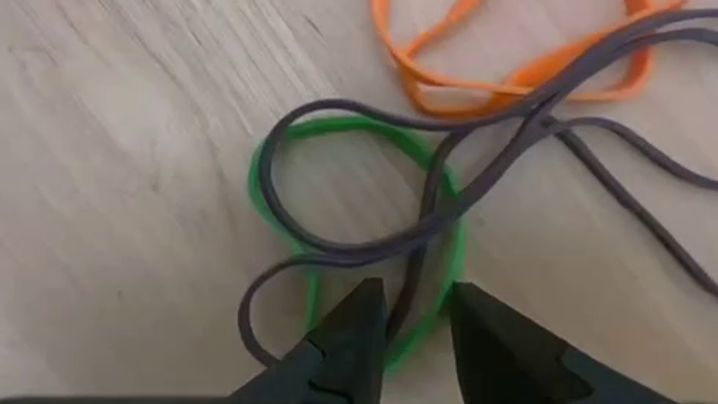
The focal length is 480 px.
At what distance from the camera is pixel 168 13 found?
0.106 meters

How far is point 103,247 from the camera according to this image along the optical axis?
0.362 feet

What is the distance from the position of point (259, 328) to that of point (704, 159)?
10.7 centimetres

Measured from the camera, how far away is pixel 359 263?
4.13 inches

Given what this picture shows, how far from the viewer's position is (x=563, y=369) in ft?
0.213

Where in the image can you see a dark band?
[497,165]

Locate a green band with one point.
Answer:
(356, 229)

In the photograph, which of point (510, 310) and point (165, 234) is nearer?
point (510, 310)

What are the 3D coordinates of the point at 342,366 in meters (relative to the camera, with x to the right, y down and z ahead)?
(-0.002, 0.023, 0.065)

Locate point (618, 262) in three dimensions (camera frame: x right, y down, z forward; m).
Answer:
(0.059, 0.014, 0.104)

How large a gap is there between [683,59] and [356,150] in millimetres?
74

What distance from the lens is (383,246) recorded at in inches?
4.10

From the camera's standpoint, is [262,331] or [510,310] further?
[262,331]

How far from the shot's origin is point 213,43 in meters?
0.106

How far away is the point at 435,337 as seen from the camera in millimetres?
107

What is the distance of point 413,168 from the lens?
10.5cm

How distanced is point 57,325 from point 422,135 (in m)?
0.094

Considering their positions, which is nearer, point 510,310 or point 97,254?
point 510,310
